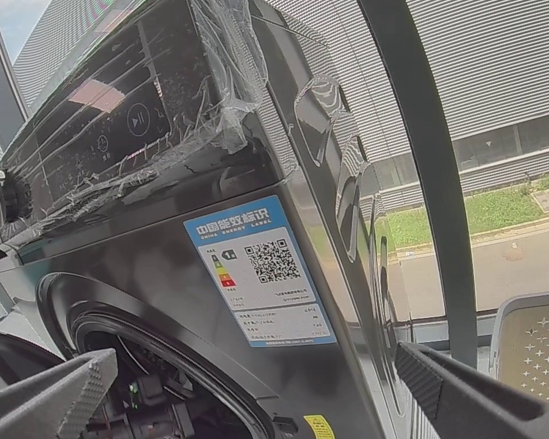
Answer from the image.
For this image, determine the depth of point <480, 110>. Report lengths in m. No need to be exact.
I'd say 0.54 m.
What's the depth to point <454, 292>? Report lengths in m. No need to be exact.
Looks like 0.58 m.
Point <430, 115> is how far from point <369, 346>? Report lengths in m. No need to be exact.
~0.40 m
